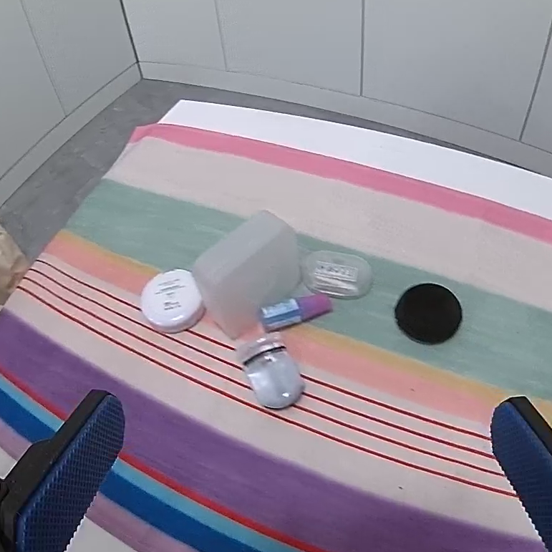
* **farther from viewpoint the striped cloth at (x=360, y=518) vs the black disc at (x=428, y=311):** The black disc
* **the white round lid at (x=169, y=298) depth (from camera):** 357 mm
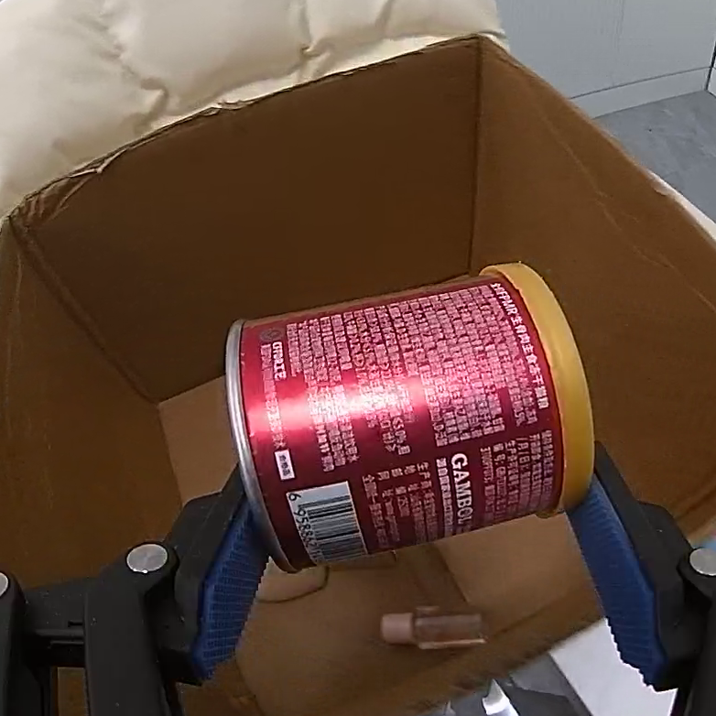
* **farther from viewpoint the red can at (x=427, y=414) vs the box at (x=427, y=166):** The box
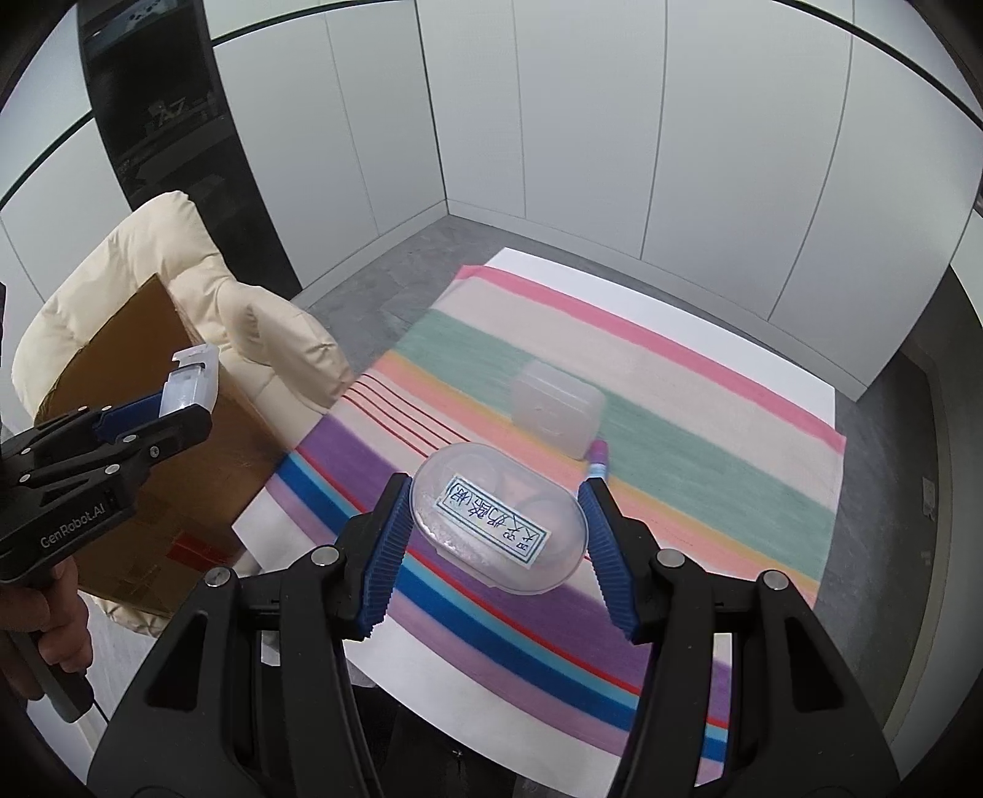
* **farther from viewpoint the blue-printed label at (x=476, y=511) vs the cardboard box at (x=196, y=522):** The cardboard box
